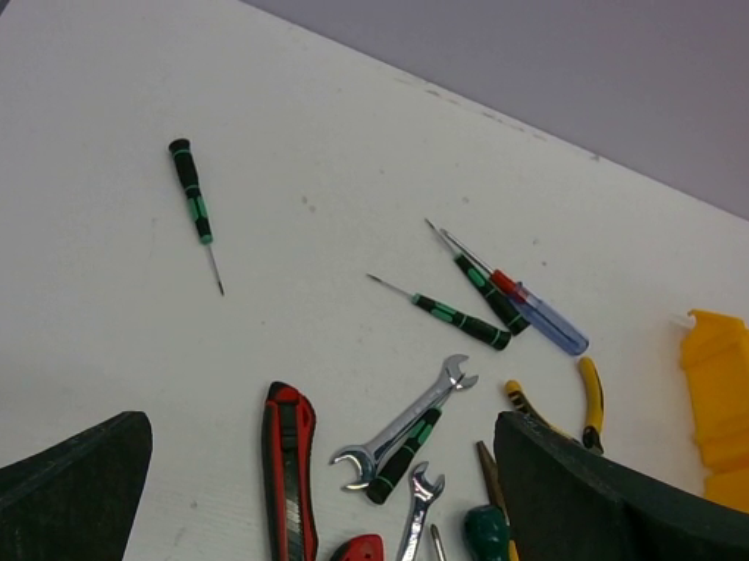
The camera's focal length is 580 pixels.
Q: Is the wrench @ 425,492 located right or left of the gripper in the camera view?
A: right
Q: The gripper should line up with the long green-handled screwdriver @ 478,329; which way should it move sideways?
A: right
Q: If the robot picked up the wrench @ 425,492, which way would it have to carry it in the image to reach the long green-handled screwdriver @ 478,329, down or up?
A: up
